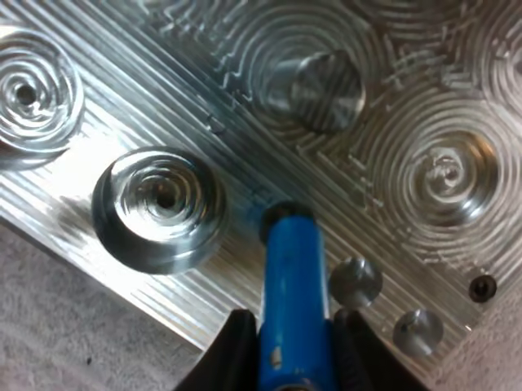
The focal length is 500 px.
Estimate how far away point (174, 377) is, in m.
0.231
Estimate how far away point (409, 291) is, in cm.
17.1
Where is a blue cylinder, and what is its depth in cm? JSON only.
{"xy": [296, 329], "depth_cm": 10.0}
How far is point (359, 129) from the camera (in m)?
0.153
